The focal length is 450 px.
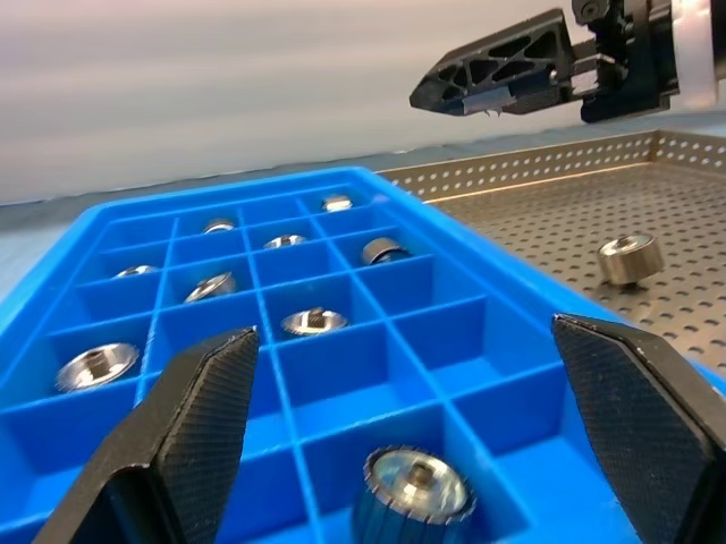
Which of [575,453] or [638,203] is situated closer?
[575,453]

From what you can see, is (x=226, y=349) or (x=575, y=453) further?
(x=575, y=453)

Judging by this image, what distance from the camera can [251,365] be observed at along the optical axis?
9.9cm

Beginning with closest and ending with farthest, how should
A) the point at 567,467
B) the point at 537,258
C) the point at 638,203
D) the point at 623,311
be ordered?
the point at 567,467, the point at 623,311, the point at 537,258, the point at 638,203

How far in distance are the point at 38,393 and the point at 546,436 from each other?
0.680 ft

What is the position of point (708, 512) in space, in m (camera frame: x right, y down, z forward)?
(0.047, 0.033, 0.061)

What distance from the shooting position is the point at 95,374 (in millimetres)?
196

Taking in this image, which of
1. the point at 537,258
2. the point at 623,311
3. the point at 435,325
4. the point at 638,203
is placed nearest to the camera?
the point at 435,325

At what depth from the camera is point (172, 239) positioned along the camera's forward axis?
30.9 centimetres

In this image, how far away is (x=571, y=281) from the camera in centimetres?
29.5

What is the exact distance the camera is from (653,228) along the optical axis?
369mm

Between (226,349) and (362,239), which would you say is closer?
(226,349)

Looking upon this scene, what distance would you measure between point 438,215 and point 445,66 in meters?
0.08

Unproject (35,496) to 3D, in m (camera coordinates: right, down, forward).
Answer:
(-0.122, 0.082, 0.165)

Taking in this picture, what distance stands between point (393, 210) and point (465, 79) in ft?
0.32

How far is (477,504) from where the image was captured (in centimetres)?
13.6

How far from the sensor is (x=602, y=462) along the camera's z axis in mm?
84

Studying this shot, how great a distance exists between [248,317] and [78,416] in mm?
87

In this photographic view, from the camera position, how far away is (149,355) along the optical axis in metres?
0.19

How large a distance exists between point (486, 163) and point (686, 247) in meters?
0.22

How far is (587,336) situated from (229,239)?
272 millimetres

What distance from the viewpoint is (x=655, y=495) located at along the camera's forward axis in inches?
2.70

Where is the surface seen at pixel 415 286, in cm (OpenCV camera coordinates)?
(3.0, 0.6, 26.1)
